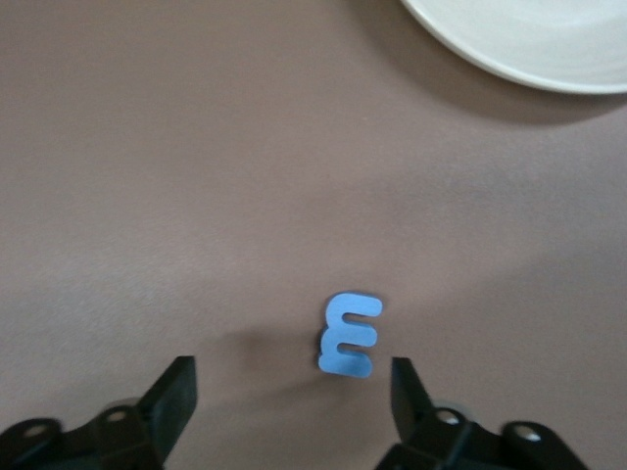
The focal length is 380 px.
- What move in the plane at right angles to the fingers makes the tool tip face the curled blue capital letter head-on (cm)? Round it.
- right 2 cm, then up 1 cm
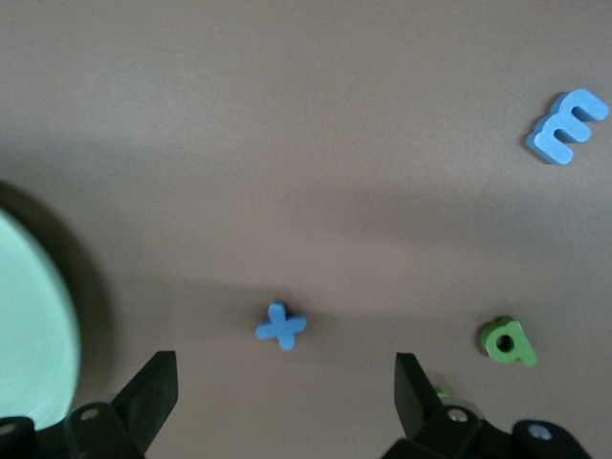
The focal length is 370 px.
- What move in the plane at right angles to the fingers makes the tool tip face the green plate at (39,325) head-on (cm)? Round it.
- left 15 cm, then up 0 cm
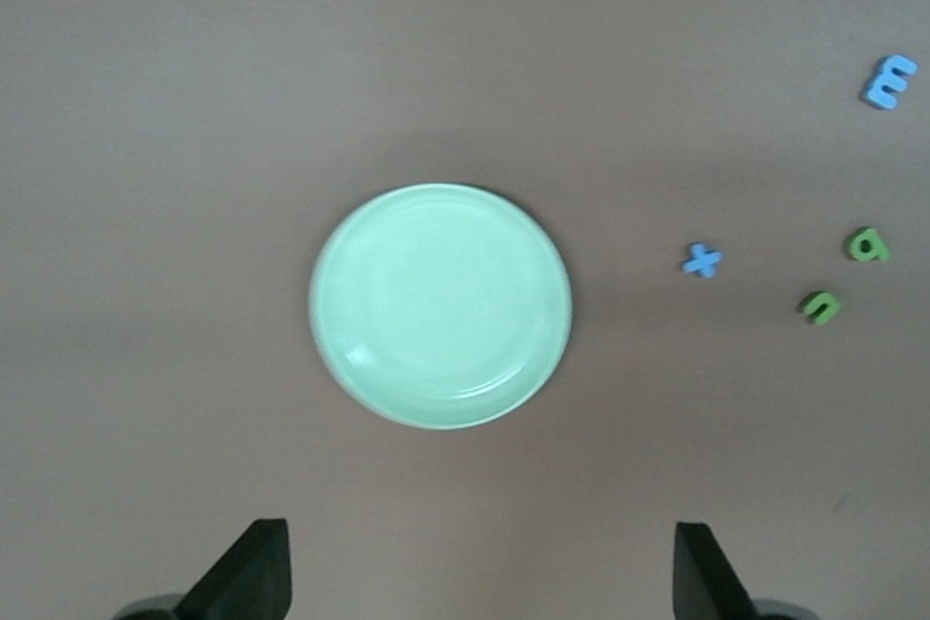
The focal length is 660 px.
- What move in the plane at right angles to the fingers makes the tool tip face the green plate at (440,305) head-on (cm)? Round it.
- left 6 cm, then up 4 cm
